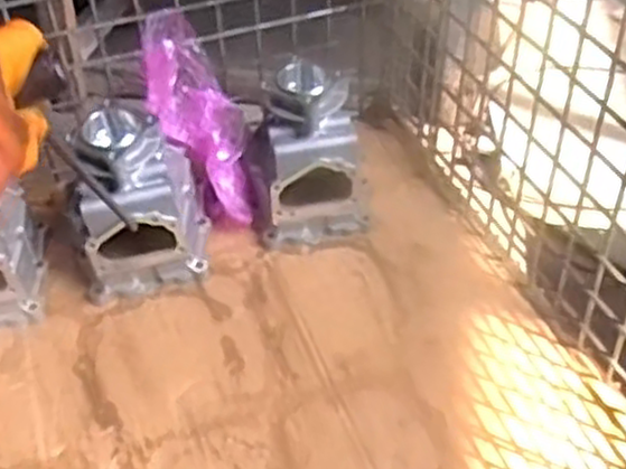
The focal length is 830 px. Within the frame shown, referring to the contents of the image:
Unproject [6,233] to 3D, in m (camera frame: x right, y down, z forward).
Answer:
(-0.382, -0.001, 1.024)

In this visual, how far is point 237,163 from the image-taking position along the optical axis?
3.690 feet

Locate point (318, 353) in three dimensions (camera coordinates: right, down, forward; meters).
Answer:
(0.007, 0.141, 0.985)

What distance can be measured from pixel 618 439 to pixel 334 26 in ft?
2.241

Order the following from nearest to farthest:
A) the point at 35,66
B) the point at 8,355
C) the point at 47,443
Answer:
the point at 35,66 → the point at 47,443 → the point at 8,355

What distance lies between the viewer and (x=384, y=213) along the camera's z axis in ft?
3.816

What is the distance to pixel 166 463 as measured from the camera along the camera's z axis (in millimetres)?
890

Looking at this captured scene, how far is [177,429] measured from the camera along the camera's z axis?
92.1cm

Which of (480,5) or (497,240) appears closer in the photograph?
(480,5)

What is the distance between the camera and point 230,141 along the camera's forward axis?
1.127 m

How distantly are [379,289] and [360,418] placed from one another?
0.655 feet

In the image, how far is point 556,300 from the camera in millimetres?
986

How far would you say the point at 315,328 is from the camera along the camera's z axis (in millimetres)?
1013

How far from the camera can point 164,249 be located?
3.377 ft

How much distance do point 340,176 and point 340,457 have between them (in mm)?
367

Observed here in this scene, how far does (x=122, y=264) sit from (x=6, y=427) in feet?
0.778

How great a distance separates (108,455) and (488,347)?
0.445 metres

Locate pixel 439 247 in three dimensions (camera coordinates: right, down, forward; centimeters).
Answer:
(16.8, 1.8, 110.1)

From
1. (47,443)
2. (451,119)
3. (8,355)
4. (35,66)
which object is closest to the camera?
(35,66)

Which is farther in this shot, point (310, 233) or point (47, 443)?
point (310, 233)

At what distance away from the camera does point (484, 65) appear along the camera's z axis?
99.8 centimetres

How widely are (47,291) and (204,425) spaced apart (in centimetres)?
30.2

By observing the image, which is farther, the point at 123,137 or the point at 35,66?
the point at 123,137
